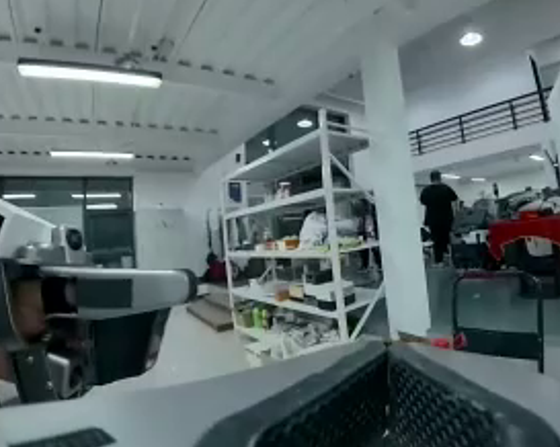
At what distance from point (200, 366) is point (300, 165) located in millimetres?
2177

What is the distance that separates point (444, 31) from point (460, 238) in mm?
5345

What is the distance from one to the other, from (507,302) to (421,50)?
6797mm

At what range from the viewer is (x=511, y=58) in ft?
17.909

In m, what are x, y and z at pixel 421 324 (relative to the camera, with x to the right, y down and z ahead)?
(1.007, 0.788, 2.110)

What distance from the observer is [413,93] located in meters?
8.152

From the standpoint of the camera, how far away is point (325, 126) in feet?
6.783

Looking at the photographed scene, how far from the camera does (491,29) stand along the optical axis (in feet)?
17.134

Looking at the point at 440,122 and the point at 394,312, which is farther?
the point at 440,122

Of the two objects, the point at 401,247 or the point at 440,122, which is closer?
the point at 401,247

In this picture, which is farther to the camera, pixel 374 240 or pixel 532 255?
pixel 532 255

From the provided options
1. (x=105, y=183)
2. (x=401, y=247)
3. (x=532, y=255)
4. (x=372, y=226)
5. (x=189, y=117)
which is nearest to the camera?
(x=401, y=247)

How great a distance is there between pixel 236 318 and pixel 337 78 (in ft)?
9.205

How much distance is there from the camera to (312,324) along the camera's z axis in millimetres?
2989

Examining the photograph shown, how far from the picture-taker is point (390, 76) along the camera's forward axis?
7.138 feet

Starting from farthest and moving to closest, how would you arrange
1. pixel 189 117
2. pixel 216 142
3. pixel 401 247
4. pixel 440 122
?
pixel 440 122 → pixel 216 142 → pixel 189 117 → pixel 401 247

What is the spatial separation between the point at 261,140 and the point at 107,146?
3027mm

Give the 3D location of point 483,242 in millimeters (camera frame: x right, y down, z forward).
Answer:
(2628, 314, 3501)

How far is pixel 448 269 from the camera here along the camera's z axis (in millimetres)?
4400

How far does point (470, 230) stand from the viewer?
3594 millimetres

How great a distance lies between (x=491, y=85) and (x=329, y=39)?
20.779ft

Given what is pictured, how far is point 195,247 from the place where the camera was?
656.9cm

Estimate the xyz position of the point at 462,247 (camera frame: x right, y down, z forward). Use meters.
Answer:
(2.436, 0.372, 3.726)
